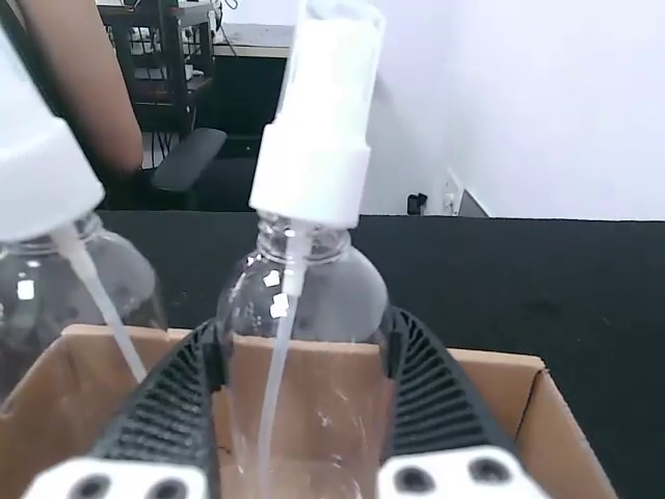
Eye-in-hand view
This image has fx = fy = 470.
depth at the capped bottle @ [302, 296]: 106 millimeters
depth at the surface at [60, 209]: 95 millimeters
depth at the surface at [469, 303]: 242 millimeters
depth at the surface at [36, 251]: 98 millimeters
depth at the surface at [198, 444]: 84 millimeters
